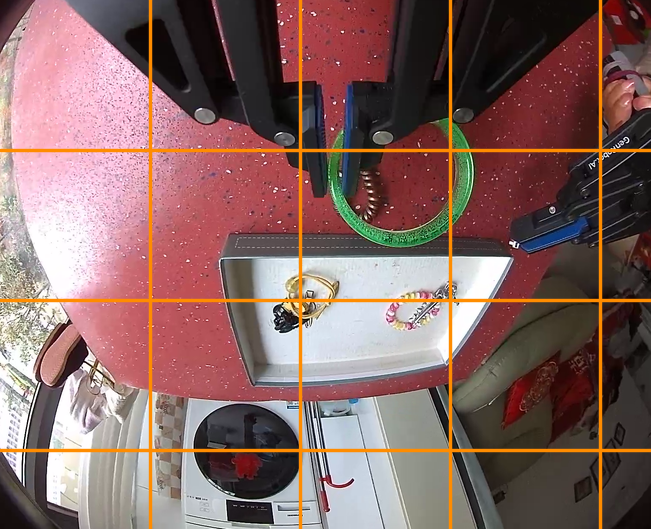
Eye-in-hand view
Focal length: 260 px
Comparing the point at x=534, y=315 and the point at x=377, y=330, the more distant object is the point at x=534, y=315.
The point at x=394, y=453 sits 758 millimeters from the camera.
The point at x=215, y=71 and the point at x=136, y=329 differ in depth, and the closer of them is the point at x=215, y=71.
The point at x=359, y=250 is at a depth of 208 millimeters.
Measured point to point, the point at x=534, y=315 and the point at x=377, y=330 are 1050 millimeters apart.
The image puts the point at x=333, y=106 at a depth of 163 millimeters.
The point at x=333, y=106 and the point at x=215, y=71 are 134 millimeters apart.
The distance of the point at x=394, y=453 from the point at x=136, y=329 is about 932 millimeters.
